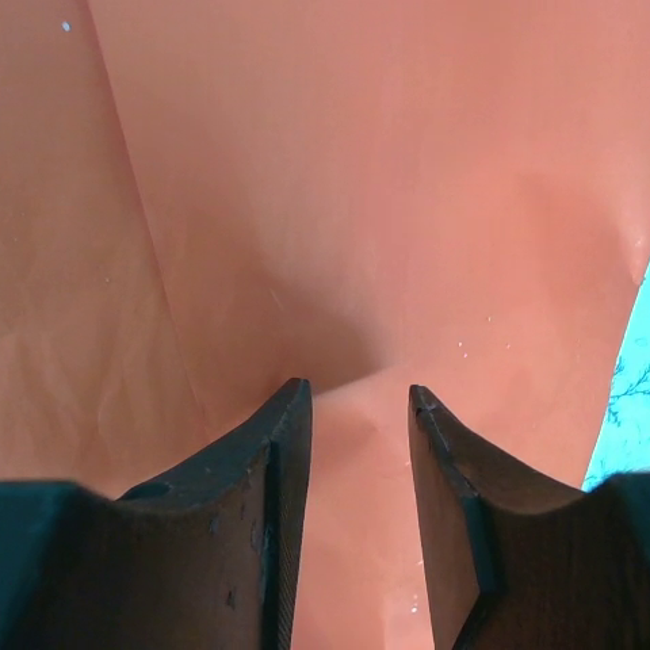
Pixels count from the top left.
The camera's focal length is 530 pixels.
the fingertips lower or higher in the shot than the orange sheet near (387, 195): Lower.
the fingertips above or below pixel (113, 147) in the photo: Below.
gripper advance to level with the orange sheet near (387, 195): 5.4 cm.
